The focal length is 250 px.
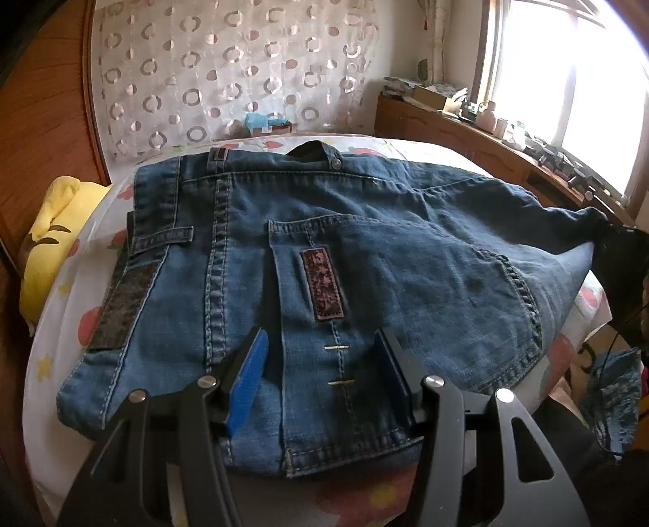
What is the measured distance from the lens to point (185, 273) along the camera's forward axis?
0.440 ft

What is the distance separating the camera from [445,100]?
4.288 ft

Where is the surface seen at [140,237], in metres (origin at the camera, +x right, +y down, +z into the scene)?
(-0.141, -0.024, 0.155)

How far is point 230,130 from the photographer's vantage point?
166.7 centimetres

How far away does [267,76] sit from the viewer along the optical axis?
1.466m

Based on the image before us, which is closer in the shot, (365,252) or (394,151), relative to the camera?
(365,252)

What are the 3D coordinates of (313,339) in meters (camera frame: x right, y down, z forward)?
(-0.004, 0.033, 0.114)

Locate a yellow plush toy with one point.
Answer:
(53, 243)

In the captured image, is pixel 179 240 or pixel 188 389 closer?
pixel 188 389

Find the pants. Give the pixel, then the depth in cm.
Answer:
(325, 260), 15.0 cm

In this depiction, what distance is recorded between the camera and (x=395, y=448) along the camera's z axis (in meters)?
0.077

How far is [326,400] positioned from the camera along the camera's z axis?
0.091 m

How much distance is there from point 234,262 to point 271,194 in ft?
0.216

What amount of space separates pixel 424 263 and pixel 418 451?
0.109 metres

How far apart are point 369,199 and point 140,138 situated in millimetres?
2106

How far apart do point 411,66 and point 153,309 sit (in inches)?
105.88

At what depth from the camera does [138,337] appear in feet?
0.320

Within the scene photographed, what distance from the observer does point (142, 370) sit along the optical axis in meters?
0.084

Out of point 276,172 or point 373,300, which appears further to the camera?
point 276,172
